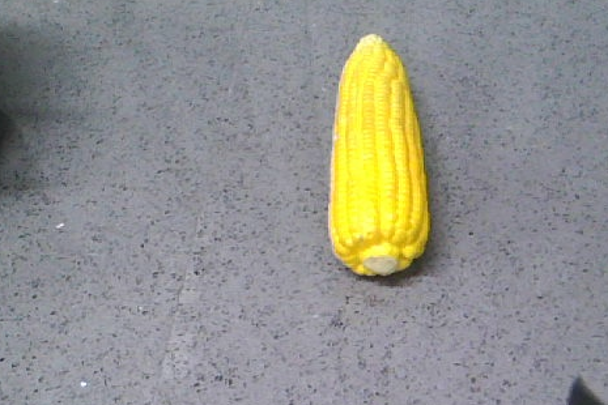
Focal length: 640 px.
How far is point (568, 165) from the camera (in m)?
0.38
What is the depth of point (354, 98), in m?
0.36
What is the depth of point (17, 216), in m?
0.38
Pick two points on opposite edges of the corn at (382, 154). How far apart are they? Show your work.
Actual span ≈ 4.8 cm
Endpoints: (332, 154), (422, 154)
Span in pixels = 422 − 332 = 90 px
